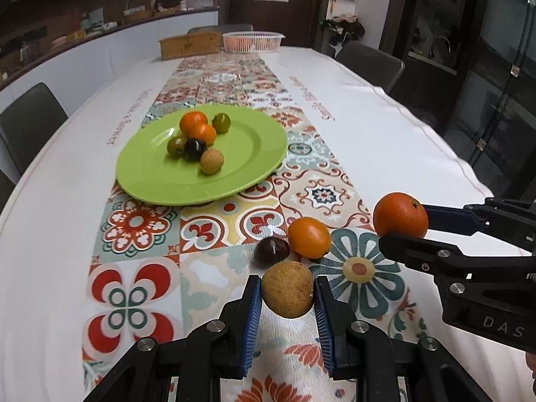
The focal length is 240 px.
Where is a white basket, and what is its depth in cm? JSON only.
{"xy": [244, 42], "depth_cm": 71.3}
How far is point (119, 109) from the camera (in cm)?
38.2
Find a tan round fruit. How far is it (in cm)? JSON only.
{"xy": [286, 284], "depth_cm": 10.8}
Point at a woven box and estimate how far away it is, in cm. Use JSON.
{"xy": [197, 44], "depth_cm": 69.5}
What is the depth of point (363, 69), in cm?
64.3
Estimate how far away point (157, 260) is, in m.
0.182
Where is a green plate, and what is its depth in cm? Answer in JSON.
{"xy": [254, 144], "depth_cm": 28.7}
